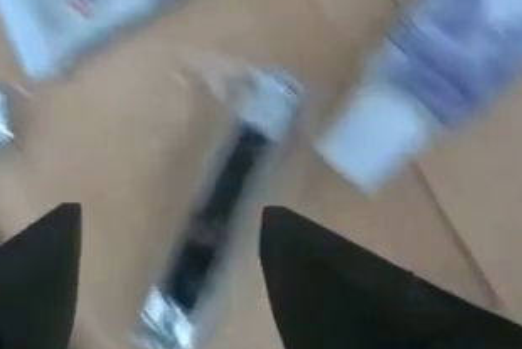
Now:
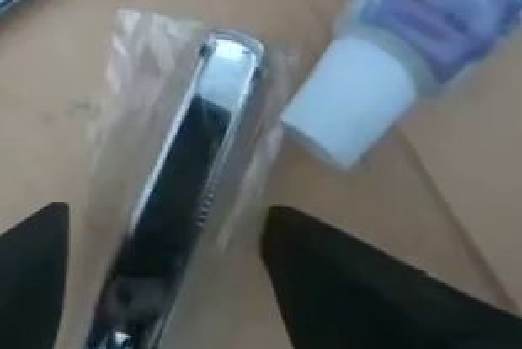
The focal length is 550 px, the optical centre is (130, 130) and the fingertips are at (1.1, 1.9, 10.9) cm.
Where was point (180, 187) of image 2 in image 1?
[224, 197]
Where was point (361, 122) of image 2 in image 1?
[379, 155]
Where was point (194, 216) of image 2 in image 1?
[234, 218]
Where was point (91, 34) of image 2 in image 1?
[157, 66]
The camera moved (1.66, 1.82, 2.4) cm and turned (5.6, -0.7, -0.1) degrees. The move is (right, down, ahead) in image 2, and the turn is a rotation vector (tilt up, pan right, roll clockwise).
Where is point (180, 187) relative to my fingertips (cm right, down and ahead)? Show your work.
Same point in image 1: (224, 197)
Lens distortion: small
Without the rotation = (224, 197) rotated by (-5.6, 0.7, 0.1) degrees = (232, 253)
Disparity in y = 253 - 187 = 66 px
Pixels from centre = 253 - 130 = 123 px
Depth = (focal length * move down - pixels from centre * move ahead) / disparity = (550 * 1.82 - 123 * 2.4) / 66 = (1001 - 295.2) / 66 = 705.8 / 66 = 10.7 cm
Right of the camera = (x - centre x) * depth / focal length = (180 - 130) * 10.7 / 550 = 1.0 cm
Down from the camera = (y - centre y) * depth / focal length = (187 - 130) * 10.7 / 550 = 1.1 cm
Offset = (right, down, depth) - fingertips = (1.0, 1.1, 10.7) - (1.1, 1.9, 10.9) = (-0.1, -0.8, -0.2) cm
Between the fingers? yes
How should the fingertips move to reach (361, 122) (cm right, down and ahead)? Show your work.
Same point in image 1: (379, 155)
Lens distortion: small
Without the rotation = (379, 155) rotated by (-5.6, 0.7, 0.1) degrees = (389, 210)
Disparity in y = 210 - 122 = 88 px
Pixels from centre = 210 - 130 = 80 px
Depth = (focal length * move down - pixels from centre * move ahead) / disparity = (550 * 1.82 - 80 * 2.4) / 88 = (1001 - 192) / 88 = 809 / 88 = 9.2 cm
Right of the camera = (x - centre x) * depth / focal length = (361 - 130) * 9.2 / 550 = 3.9 cm
Down from the camera = (y - centre y) * depth / focal length = (122 - 130) * 9.2 / 550 = -0.1 cm
Offset = (right, down, depth) - fingertips = (3.9, -0.1, 9.2) - (1.1, 1.9, 10.9) = (2.8, -2.0, -1.7) cm
Between the fingers? no
